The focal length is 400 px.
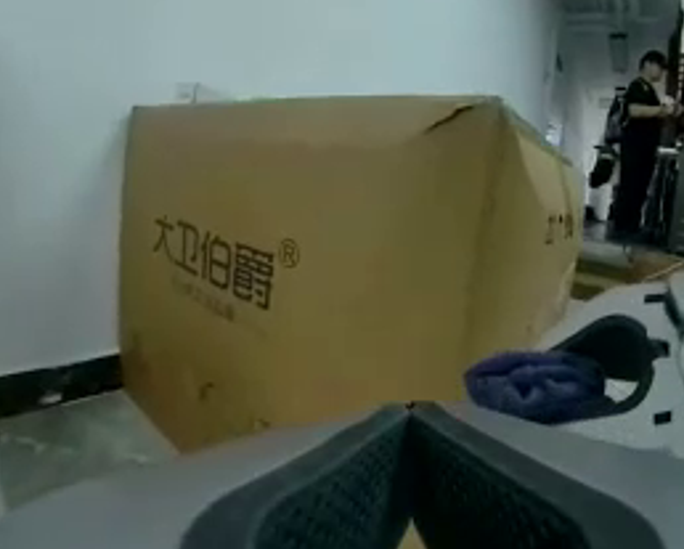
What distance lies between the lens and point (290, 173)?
1.506ft

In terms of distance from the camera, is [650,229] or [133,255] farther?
[650,229]

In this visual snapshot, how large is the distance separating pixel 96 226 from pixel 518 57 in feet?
8.845

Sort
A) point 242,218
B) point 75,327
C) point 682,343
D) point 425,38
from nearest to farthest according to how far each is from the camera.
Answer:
point 682,343, point 242,218, point 75,327, point 425,38

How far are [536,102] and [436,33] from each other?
1807mm

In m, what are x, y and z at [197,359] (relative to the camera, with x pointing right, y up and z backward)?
(-0.234, -0.140, -0.653)

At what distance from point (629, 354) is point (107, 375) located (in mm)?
1030

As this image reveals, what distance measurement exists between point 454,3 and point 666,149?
6.908 ft

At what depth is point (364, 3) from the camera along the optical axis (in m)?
1.174

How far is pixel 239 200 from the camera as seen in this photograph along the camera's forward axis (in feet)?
1.719

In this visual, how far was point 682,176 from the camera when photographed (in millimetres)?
1996

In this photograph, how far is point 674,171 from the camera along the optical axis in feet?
7.178

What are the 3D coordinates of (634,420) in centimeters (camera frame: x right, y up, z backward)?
(14.6, -8.1, -17.1)

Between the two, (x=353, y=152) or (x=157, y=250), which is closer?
(x=353, y=152)

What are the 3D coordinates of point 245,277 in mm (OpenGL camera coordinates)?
(-128, -5, -533)

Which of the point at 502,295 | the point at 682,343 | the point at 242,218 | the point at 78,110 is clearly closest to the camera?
the point at 682,343

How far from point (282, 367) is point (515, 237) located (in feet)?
1.059

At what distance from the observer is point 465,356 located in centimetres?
36.9

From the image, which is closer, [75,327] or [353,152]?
[353,152]

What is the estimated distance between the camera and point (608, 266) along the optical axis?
7.302 ft

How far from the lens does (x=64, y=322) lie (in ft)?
2.647

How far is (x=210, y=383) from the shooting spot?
63.4cm

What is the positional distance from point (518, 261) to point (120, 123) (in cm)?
81.8
